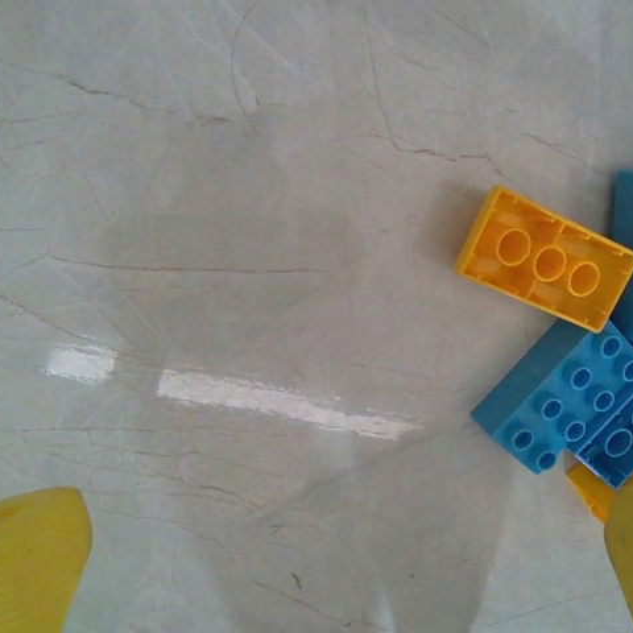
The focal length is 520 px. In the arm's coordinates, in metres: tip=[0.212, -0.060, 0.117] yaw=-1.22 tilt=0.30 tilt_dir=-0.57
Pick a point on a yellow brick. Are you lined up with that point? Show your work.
Yellow brick: pixel (546, 257)
Going straight down, the gripper lands at: (275, 341)
Error right in the image ~ 0.094 m
Error up in the image ~ 0.030 m
Image right, in the arm's axes = (cos(yaw), sin(yaw)) = (cos(-1.22), sin(-1.22)) = (0.344, -0.939)
Image up, in the arm's axes = (-sin(yaw), cos(yaw)) = (0.939, 0.344)
Move = error right * image right + error up * image up = 0.094 * (0.344, -0.939) + 0.030 * (0.939, 0.344) = (0.061, -0.078) m
New position = tip + move = (0.212, -0.060) + (0.061, -0.078) = (0.273, -0.138) m
Length of the move = sqrt(0.061**2 + (-0.078)**2) = 0.099 m
Lined up (within 0.02 m)? 0.099 >= 0.02, so no
